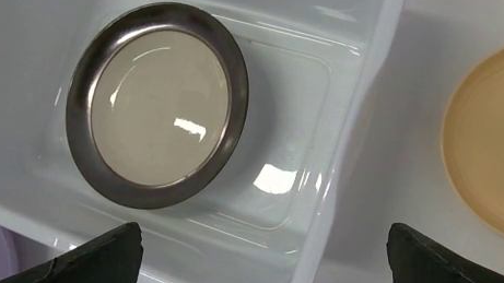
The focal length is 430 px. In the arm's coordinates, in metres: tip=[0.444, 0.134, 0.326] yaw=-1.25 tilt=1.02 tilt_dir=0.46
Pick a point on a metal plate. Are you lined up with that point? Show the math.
Metal plate: at (157, 104)
Spot straight below the gripper: (324, 232)
Gap right in the picture: about -0.203 m
Gap up in the picture: about 0.145 m
Picture right, in the arm's axes = (cos(yaw), sin(yaw)) = (cos(-1.25), sin(-1.25)) = (0.315, -0.949)
Picture up, in the arm's axes = (-sin(yaw), cos(yaw)) = (0.949, 0.315)
Move = gap right * picture right + gap up * picture up = -0.203 * (0.315, -0.949) + 0.145 * (0.949, 0.315) = (0.074, 0.238) m
Target = tip + move = (0.444, 0.134) + (0.074, 0.238) = (0.518, 0.372) m
Distance to move = sqrt(0.074^2 + 0.238^2) = 0.249 m
Lined up (within 0.02 m)? 0.249 >= 0.02, so no
